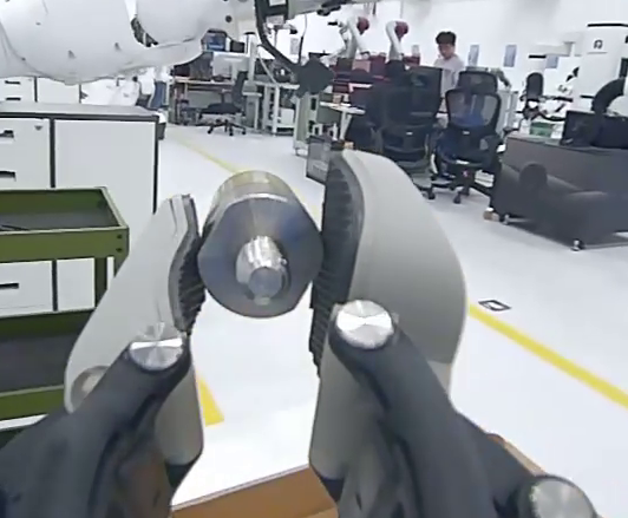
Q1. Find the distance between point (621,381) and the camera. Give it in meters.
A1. 2.12 meters

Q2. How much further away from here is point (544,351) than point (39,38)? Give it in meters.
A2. 1.79 meters

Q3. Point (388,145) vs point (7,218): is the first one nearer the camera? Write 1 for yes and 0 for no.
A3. 0

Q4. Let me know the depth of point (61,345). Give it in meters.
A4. 1.30 meters

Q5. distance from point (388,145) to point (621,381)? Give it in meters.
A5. 2.92 meters

